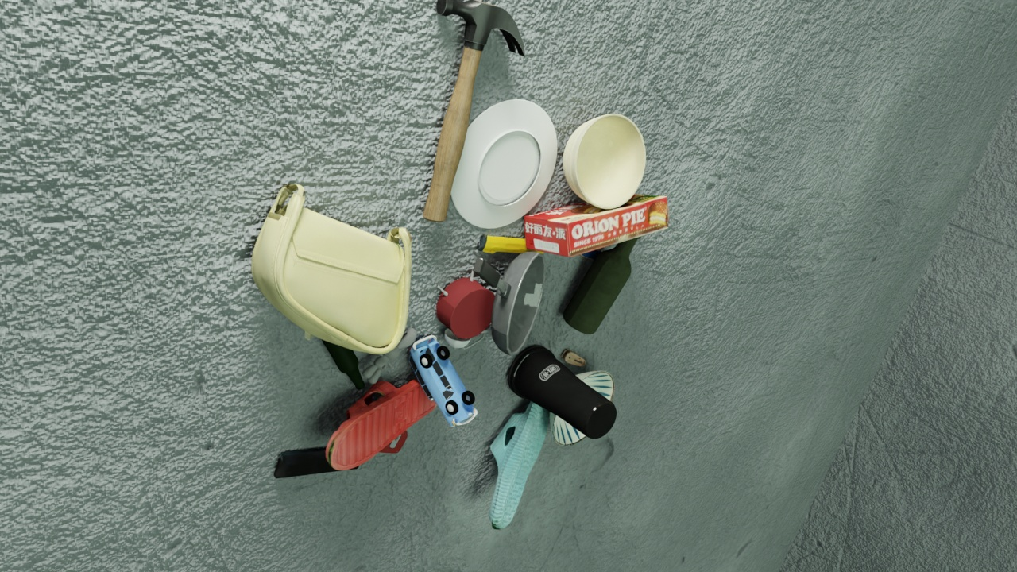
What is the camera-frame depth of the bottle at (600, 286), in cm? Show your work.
Edges: (636, 238), (579, 332)
Actual size across the view ≈ 20.2 cm
Size in the image = √((636 - 579)² + (332 - 238)²) = 110 px
Focal length ≈ 730 px
Distance from the camera = focal length × actual size / size in the image = 730 × 20.2 / 110 = 134.1 cm
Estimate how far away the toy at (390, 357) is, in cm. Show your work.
Edges: (364, 380), (417, 332)
Actual size across the view ≈ 11.1 cm
Size in the image = √((417 - 364)² + (380 - 332)²) = 72 px
Distance from the camera = focal length × actual size / size in the image = 730 × 11.1 / 72 = 112.5 cm
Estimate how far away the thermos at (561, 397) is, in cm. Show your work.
Edges: (513, 359), (612, 426)
Actual size across the view ≈ 21.7 cm
Size in the image = √((612 - 513)² + (426 - 359)²) = 120 px
Distance from the camera = focal length × actual size / size in the image = 730 × 21.7 / 120 = 132.0 cm
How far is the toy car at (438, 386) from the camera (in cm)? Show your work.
Edges: (418, 339), (466, 424)
Actual size across the view ≈ 15.8 cm
Size in the image = √((466 - 418)² + (424 - 339)²) = 98 px
Distance from the camera = focal length × actual size / size in the image = 730 × 15.8 / 98 = 117.7 cm
